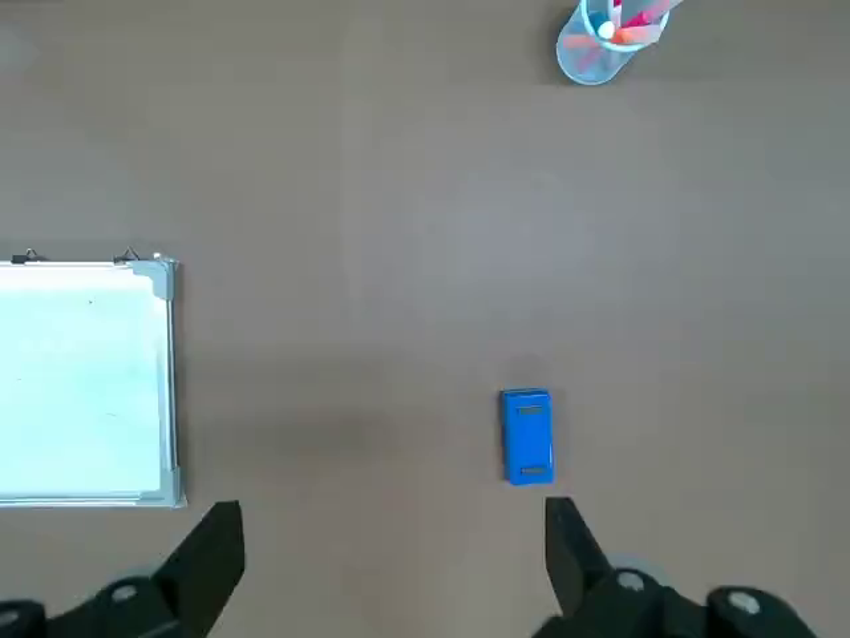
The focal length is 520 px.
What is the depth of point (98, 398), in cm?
61.3
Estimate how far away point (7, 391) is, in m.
0.612
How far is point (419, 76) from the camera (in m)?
0.605
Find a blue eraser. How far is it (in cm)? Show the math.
Pixel: (526, 408)
Edge pixels: (525, 390), (529, 483)
Span in the image = √((529 − 525)² + (483 − 390)²) = 93 px
Real span ≈ 11.1 cm
Distance from the camera = focal length × real span ÷ span in the image = 520 × 11.1 ÷ 93 = 62.1 cm
